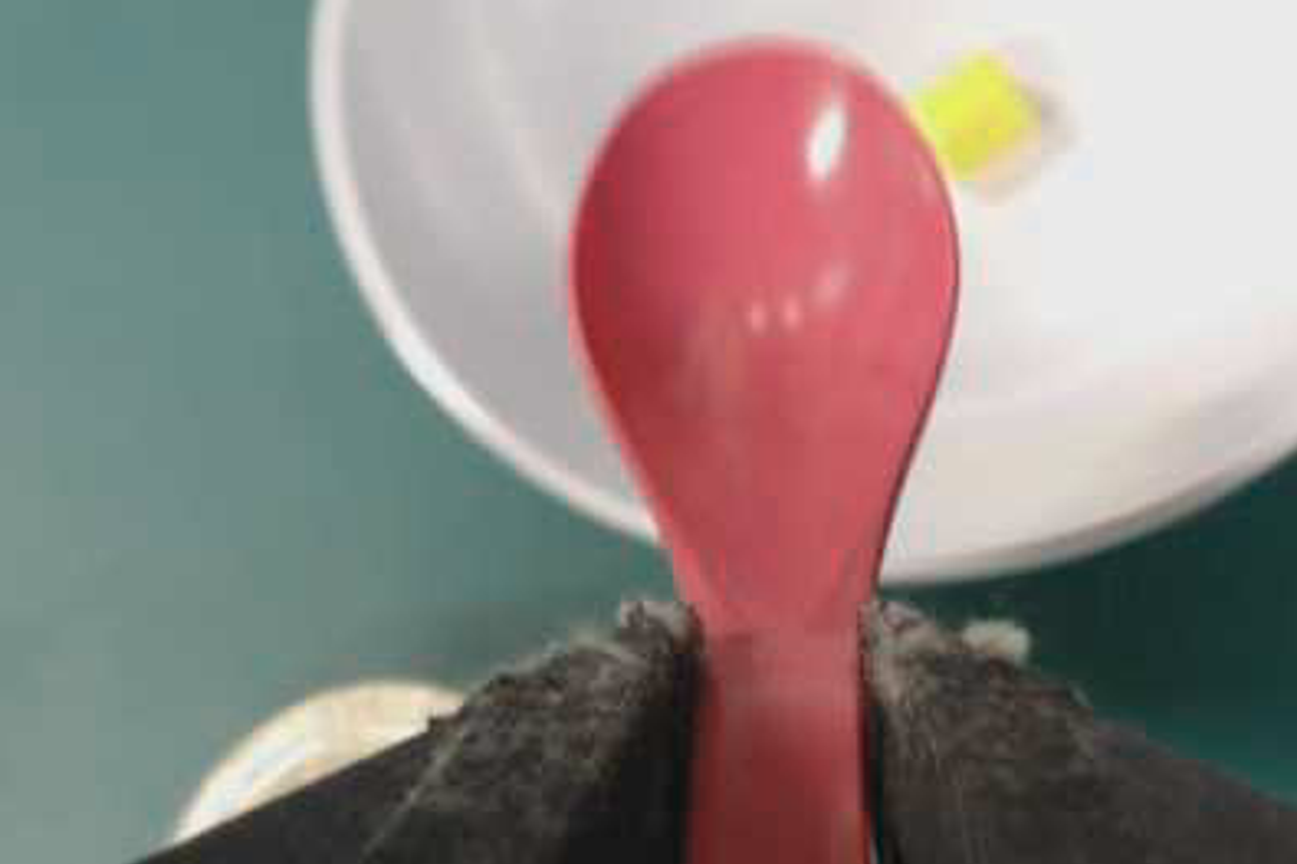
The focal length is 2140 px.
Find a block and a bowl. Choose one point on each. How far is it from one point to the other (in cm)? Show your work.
Block: at (983, 113), depth ~ 30.8 cm
Bowl: at (1262, 156), depth ~ 29.8 cm
Gap in the image plane ~ 3.9 cm
Depth gap = 30.8 - 29.8 = 1.0 cm
Total distance = sqrt(gap in the image plane**2 + depth gap**2) = sqrt(3.9**2 + 1.0**2) = 4.0 cm
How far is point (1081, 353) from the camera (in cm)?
29.9
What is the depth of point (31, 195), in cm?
35.7
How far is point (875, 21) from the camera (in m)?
0.324
